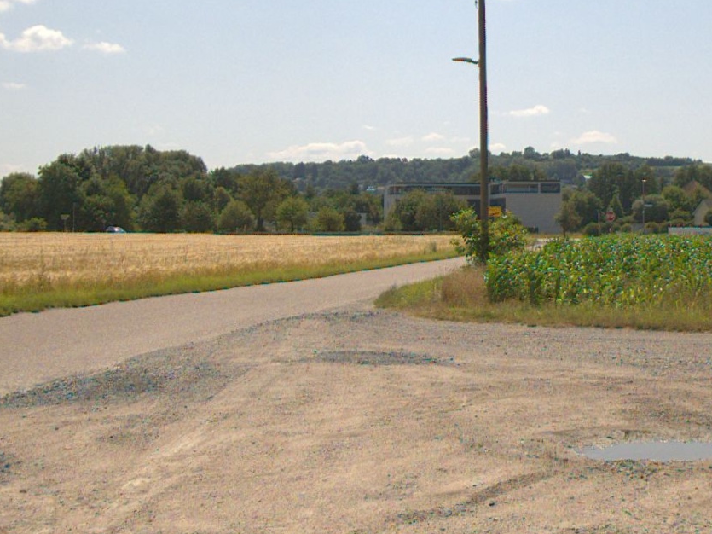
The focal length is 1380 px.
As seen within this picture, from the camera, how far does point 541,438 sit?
1033cm

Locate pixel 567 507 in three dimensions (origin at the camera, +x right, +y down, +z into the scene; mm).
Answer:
(1194, 1291, 7781)

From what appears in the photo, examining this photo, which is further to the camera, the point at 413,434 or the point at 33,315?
the point at 33,315

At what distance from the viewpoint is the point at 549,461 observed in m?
9.13

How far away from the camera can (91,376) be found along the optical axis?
1440 centimetres

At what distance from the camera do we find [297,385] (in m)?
13.4

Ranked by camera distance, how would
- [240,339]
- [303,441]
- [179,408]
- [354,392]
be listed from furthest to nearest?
[240,339] → [354,392] → [179,408] → [303,441]

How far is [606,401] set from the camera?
12.1m

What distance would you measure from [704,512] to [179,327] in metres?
13.7

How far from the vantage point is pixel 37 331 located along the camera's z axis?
1932 cm

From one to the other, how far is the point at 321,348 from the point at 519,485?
8.95m

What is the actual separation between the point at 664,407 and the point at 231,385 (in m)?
4.08

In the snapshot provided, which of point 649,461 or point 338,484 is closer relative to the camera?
point 338,484

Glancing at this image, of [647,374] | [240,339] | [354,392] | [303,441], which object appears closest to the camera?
[303,441]

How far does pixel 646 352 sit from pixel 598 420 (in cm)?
538

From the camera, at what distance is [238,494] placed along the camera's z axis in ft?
26.8

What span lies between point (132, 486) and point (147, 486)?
0.09 metres

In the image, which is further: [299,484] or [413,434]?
[413,434]

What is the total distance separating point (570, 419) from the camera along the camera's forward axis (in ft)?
36.8

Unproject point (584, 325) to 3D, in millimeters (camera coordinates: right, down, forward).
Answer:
(3351, 817, 20040)

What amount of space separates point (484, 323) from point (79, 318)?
6340 mm

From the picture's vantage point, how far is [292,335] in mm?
19031

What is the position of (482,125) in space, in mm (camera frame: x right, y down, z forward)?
(3746, -3993, 40680)
